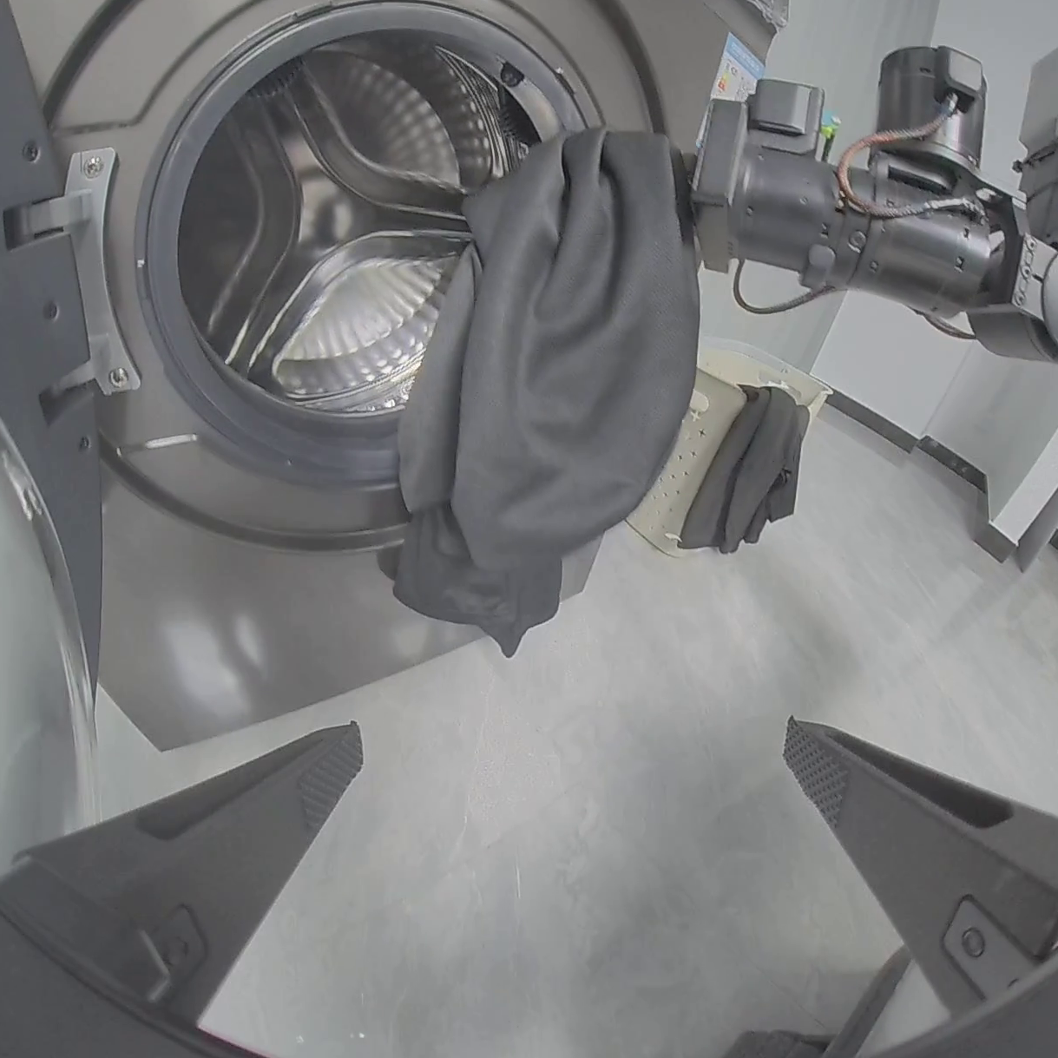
**Question:** After spinning the image half a turn, is the basket near [729, 366] on the left-hand side?
[1] yes [2] no
**Answer:** [1] yes

**Question:** Sweeping your eyes across from the right edge, would the basket near [729, 366] be seen after or before the midpoint?
[1] before [2] after
**Answer:** [1] before

